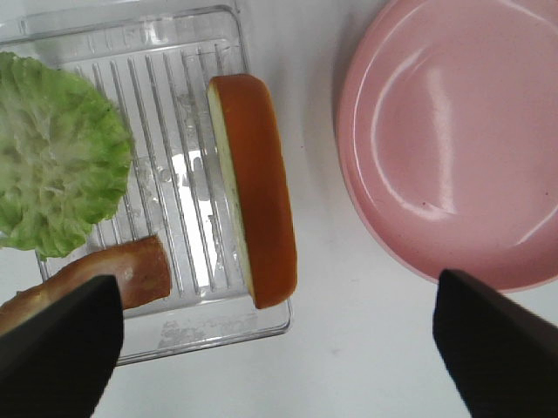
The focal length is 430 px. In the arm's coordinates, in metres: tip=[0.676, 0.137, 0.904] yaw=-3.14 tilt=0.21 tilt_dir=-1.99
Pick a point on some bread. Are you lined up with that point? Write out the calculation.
Bread: at (256, 222)
Where the gripper would land: (266, 256)
Offset right in the image ≈ -0.004 m
Offset up in the image ≈ 0.013 m
Image right, in the arm's axes = (cos(yaw), sin(yaw)) = (cos(-3.14), sin(-3.14)) = (-1.000, -0.002)
Image up, in the arm's axes = (-sin(yaw), cos(yaw)) = (0.002, -1.000)
Move = offset right × image right + offset up × image up = -0.004 × (-1.000, -0.002) + 0.013 × (0.002, -1.000) = (0.004, -0.013) m
Goal = tip + move = (0.676, 0.137) + (0.004, -0.013) = (0.680, 0.124) m
Distance to move = √(0.004² + (-0.013)²) = 0.014 m
Lined up (within 0.02 m)? 0.014 < 0.02, so yes
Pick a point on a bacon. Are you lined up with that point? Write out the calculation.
Bacon: at (144, 269)
Where the gripper would land: (266, 256)
Offset right in the image ≈ -0.070 m
Offset up in the image ≈ -0.052 m
Image right, in the arm's axes = (cos(yaw), sin(yaw)) = (cos(-3.14), sin(-3.14)) = (-1.000, -0.002)
Image up, in the arm's axes = (-sin(yaw), cos(yaw)) = (0.002, -1.000)
Move = offset right × image right + offset up × image up = -0.070 × (-1.000, -0.002) + (-0.052) × (0.002, -1.000) = (0.070, 0.052) m
Goal = tip + move = (0.676, 0.137) + (0.070, 0.052) = (0.746, 0.189) m
Distance to move = √(0.070² + 0.052²) = 0.087 m
Lined up (within 0.02 m)? 0.087 ≥ 0.02, so no
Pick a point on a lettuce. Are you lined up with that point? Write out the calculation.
Lettuce: at (56, 165)
Where the gripper would land: (266, 256)
Offset right in the image ≈ -0.116 m
Offset up in the image ≈ 0.018 m
Image right, in the arm's axes = (cos(yaw), sin(yaw)) = (cos(-3.14), sin(-3.14)) = (-1.000, -0.002)
Image up, in the arm's axes = (-sin(yaw), cos(yaw)) = (0.002, -1.000)
Move = offset right × image right + offset up × image up = -0.116 × (-1.000, -0.002) + 0.018 × (0.002, -1.000) = (0.116, -0.018) m
Goal = tip + move = (0.676, 0.137) + (0.116, -0.018) = (0.792, 0.119) m
Distance to move = √(0.116² + (-0.018)²) = 0.117 m
Lined up (within 0.02 m)? 0.117 ≥ 0.02, so no
